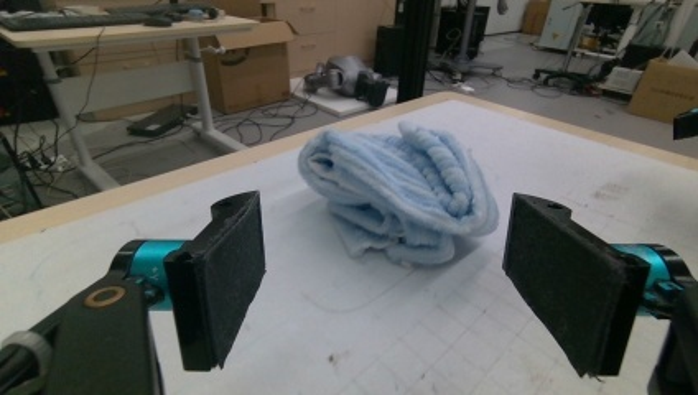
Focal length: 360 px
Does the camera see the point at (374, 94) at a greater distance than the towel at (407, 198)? Yes
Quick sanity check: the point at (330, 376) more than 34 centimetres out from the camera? No
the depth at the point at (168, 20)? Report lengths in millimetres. 1247 millimetres
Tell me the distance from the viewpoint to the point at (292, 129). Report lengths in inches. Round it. 85 inches
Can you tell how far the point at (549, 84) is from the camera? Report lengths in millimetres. 3296 millimetres
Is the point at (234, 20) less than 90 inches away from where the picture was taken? Yes
